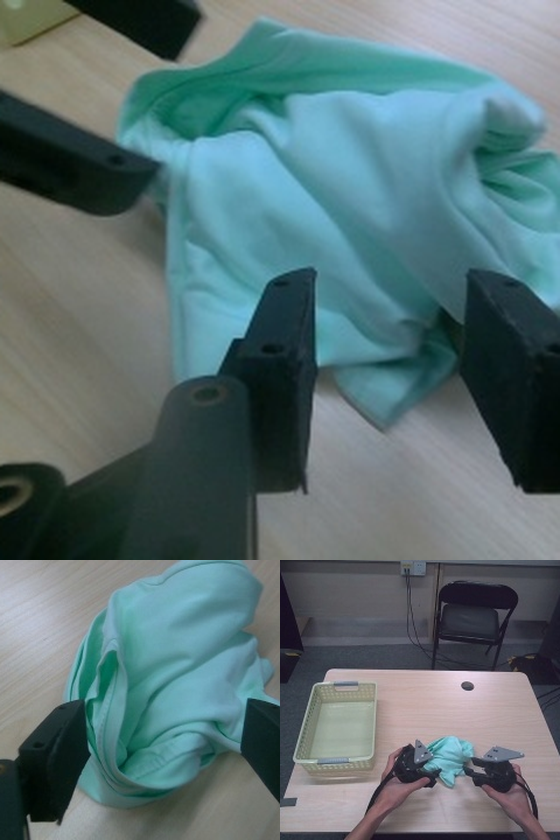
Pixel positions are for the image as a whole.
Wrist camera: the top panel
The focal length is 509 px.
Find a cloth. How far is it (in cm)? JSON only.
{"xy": [367, 176], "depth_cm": 11.9}
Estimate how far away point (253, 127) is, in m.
0.162
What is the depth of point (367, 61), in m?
0.161
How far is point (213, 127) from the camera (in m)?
0.180
